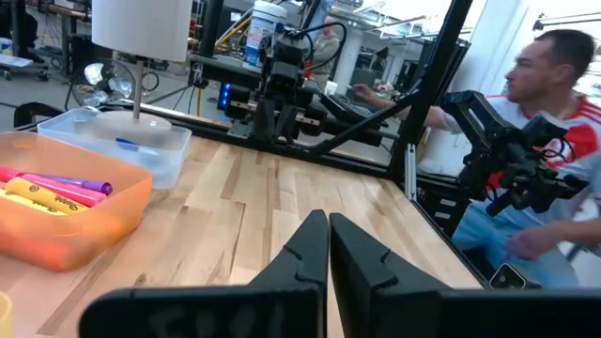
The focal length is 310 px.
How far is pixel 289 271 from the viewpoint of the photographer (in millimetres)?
63

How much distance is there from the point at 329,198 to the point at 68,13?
3.522 metres

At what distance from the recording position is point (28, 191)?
0.897 feet

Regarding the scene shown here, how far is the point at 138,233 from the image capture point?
30.3 centimetres

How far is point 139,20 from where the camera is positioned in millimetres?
488

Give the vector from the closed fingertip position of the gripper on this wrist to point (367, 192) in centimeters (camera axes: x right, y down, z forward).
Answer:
(9.7, 1.6, 39.6)

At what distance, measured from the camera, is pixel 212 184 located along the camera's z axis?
1.352ft

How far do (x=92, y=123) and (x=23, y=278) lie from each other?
293 millimetres

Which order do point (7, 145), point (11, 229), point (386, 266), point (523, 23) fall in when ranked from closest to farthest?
point (386, 266), point (11, 229), point (7, 145), point (523, 23)

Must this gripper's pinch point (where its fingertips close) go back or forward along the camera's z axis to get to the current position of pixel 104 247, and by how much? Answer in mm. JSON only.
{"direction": "forward", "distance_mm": 164}

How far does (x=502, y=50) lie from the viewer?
3.073 meters

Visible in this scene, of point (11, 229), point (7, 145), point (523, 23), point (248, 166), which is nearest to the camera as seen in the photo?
point (11, 229)

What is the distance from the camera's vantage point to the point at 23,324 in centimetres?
20.5

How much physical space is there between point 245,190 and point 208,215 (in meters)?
0.079

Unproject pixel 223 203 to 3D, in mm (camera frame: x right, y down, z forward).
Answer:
(-99, 39, 382)

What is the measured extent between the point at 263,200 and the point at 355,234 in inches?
13.02

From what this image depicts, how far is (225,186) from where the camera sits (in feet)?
1.361

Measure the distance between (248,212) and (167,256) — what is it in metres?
0.112

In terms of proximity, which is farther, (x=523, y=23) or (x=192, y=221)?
(x=523, y=23)

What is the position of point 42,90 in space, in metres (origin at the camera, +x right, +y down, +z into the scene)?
(-2.114, -0.659, 2.441)

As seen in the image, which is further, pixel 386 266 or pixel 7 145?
pixel 7 145

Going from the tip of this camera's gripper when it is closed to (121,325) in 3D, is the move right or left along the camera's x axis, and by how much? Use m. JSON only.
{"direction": "left", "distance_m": 0.031}

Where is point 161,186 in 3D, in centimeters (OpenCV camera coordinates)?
(-17.9, 1.8, 38.3)

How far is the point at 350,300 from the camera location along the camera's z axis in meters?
0.078

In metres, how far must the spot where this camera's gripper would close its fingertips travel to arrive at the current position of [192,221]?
0.266

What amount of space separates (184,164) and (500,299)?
1.475 feet

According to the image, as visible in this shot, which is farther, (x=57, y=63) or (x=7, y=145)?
(x=57, y=63)
